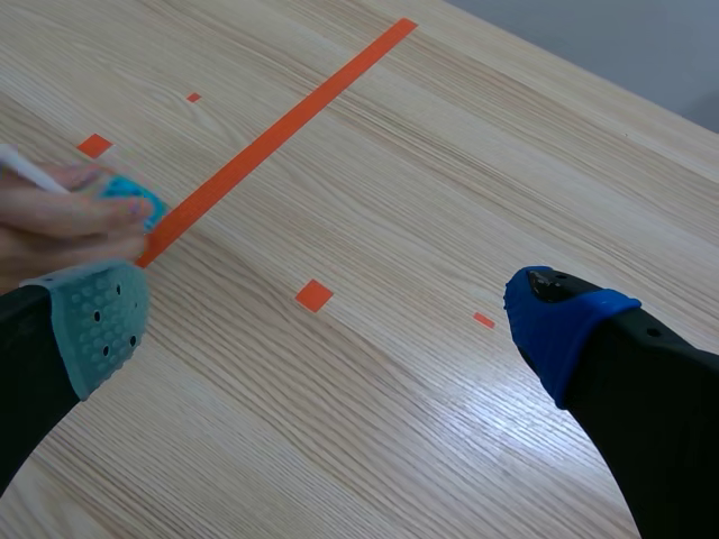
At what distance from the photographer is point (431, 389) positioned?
285 millimetres

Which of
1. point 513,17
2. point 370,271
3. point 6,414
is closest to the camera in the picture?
point 6,414

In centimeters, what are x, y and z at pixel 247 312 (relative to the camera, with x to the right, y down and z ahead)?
(-7.9, 3.0, 29.3)

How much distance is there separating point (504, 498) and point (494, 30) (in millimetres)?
466

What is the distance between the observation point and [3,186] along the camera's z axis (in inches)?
8.37

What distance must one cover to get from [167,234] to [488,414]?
0.826 ft

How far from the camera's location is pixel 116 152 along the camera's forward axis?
1.118ft

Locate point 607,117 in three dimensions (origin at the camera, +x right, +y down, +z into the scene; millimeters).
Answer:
(242, -151, 438)

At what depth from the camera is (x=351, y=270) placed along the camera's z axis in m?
0.318

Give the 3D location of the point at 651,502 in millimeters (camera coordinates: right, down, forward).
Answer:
(48, 40, 73)

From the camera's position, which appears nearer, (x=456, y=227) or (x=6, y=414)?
(x=6, y=414)

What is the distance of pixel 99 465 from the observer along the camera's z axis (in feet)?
0.786

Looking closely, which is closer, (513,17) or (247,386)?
(247,386)

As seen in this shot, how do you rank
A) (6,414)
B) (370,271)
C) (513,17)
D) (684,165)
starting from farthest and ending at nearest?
(513,17)
(684,165)
(370,271)
(6,414)

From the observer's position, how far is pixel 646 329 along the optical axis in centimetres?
7.8

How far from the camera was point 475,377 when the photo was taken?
0.957 feet

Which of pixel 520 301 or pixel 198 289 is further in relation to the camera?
pixel 198 289

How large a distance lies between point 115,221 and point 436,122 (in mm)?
279

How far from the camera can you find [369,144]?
0.378 metres

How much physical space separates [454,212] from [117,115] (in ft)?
0.947

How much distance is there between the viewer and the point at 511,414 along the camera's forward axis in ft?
0.928

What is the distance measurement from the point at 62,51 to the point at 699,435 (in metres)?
0.503

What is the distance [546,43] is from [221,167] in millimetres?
1061
